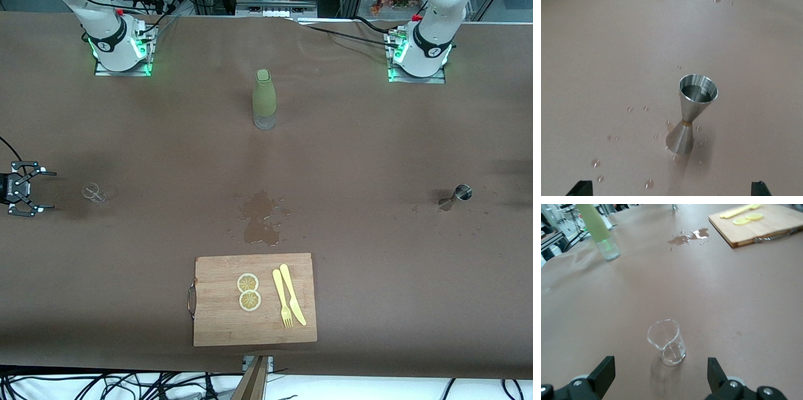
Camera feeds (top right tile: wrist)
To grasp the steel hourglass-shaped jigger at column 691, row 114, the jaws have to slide right.
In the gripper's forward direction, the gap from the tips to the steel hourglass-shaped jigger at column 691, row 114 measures 165 mm.
